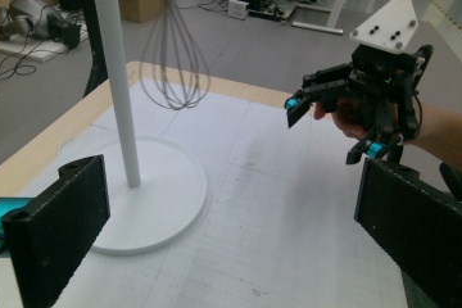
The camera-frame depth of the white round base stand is 0.39m.
